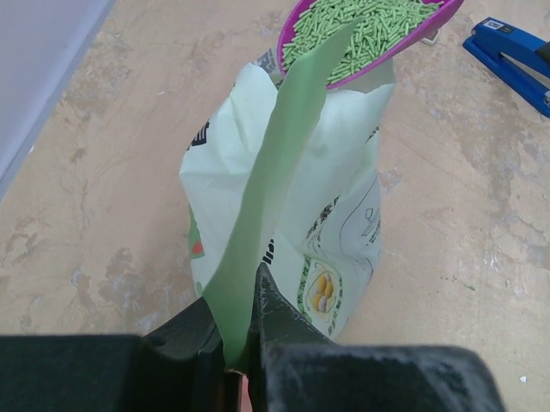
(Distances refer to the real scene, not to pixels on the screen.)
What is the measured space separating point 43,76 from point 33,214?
20.5 centimetres

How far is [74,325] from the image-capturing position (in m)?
0.386

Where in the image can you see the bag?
[303, 215]

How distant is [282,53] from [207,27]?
40.8 centimetres

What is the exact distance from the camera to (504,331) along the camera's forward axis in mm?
356

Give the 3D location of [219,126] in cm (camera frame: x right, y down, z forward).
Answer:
(-2.8, -4.0, 18.6)

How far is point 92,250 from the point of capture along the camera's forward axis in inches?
16.46

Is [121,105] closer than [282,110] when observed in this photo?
No

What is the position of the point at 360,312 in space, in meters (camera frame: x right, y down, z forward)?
(0.086, 0.107, 0.372)

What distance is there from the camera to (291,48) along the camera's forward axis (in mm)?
190

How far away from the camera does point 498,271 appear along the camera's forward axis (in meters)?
0.379

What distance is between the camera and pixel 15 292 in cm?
40.5

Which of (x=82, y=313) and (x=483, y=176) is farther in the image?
(x=483, y=176)

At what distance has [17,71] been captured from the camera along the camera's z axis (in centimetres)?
47.4

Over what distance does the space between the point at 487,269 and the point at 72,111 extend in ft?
1.779

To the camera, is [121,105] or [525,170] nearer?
[525,170]

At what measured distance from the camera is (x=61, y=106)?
1.654ft

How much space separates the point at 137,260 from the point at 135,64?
0.288 metres
